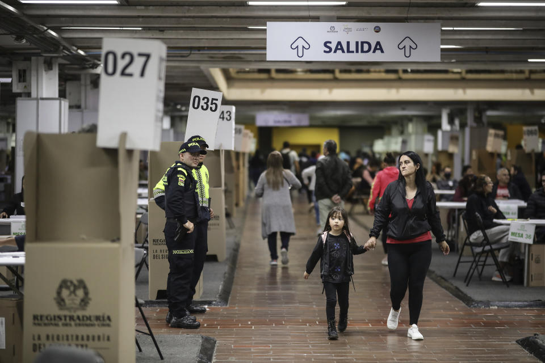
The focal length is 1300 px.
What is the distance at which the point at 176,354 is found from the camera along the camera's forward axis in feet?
31.5

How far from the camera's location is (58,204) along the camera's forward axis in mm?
7312

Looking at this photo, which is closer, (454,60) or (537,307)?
(537,307)

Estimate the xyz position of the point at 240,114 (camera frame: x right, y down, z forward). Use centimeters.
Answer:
(-139, -292, 5631)

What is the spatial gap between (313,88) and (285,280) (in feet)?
72.9

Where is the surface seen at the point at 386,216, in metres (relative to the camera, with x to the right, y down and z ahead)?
(0.96, 0.30, 10.95)

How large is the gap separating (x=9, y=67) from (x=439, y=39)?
9.65m

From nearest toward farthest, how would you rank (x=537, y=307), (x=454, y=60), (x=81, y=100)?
1. (x=537, y=307)
2. (x=454, y=60)
3. (x=81, y=100)

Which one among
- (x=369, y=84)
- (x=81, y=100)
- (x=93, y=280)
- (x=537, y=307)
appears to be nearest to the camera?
(x=93, y=280)

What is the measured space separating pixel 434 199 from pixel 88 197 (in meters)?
4.22

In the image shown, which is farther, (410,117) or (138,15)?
(410,117)

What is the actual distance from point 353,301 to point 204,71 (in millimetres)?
13107

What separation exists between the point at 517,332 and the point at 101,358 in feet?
18.0

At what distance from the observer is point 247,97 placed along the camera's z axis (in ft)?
125

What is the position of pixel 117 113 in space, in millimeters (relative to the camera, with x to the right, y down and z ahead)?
(-870, -383, 7273)

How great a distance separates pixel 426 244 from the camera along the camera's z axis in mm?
10734

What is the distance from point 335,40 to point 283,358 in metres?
5.01

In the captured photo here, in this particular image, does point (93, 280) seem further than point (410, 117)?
No

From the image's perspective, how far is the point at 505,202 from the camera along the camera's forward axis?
2075 centimetres

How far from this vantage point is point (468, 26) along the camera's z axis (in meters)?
16.5

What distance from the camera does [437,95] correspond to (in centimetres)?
3816

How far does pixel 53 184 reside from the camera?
7.30 metres

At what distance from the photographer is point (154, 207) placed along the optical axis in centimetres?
1352
